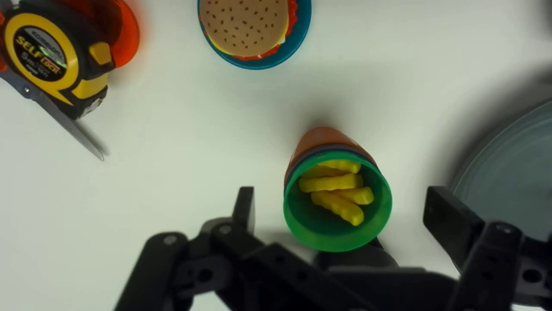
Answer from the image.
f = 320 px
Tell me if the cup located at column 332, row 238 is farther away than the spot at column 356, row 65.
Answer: No.
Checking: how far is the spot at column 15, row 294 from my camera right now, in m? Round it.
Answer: 0.46
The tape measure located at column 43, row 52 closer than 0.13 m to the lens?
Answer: No.
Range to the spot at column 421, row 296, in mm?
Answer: 86
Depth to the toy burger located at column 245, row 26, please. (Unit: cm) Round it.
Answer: 24
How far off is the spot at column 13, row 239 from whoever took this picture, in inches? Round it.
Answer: 16
